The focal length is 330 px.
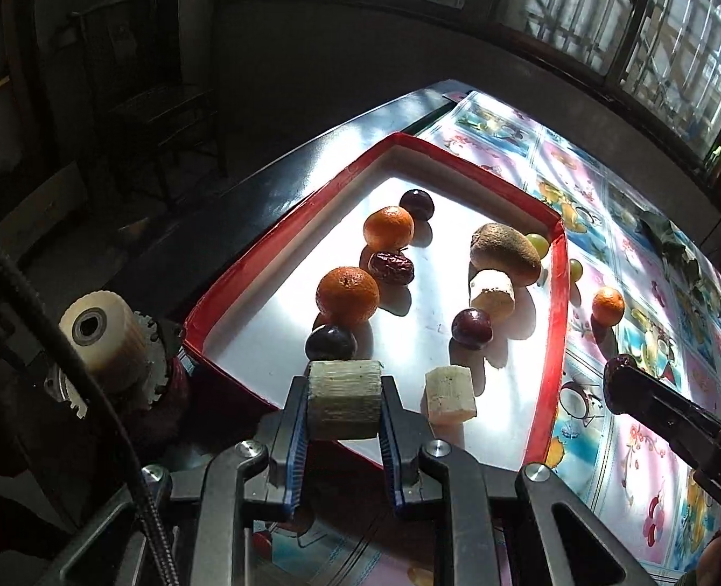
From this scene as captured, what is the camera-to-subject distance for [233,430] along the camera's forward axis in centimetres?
15.7

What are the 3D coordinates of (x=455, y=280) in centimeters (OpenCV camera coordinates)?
(7.3, -1.0, 24.7)

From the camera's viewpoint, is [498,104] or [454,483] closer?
[454,483]

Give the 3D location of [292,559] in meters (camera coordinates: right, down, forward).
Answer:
(-0.031, 0.130, 0.121)

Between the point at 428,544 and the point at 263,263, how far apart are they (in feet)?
0.641

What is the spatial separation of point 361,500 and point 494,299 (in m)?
0.152

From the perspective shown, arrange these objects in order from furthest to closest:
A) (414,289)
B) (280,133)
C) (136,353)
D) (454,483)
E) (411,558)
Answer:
1. (280,133)
2. (414,289)
3. (411,558)
4. (136,353)
5. (454,483)

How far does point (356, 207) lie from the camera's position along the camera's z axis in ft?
0.909

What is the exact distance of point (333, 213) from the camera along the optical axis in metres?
0.263

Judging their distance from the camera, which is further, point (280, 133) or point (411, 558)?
point (280, 133)

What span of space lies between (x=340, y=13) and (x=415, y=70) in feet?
1.474

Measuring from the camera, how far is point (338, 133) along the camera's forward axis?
0.353 metres

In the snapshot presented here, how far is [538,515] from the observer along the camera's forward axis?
0.052m

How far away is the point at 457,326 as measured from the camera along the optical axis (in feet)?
0.661

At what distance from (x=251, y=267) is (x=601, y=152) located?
1.447 metres

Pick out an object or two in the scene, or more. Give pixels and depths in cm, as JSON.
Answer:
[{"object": "kiwi", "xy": [506, 253], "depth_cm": 22.7}, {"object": "red-rimmed white tray", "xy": [557, 313], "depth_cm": 22.3}, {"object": "chair", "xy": [159, 113], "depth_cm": 89.0}, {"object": "red date", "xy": [391, 268], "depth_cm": 21.9}, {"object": "sugarcane chunk", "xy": [344, 399], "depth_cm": 10.4}]

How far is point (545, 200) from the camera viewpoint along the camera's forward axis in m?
0.370

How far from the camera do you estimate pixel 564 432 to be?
0.188 meters
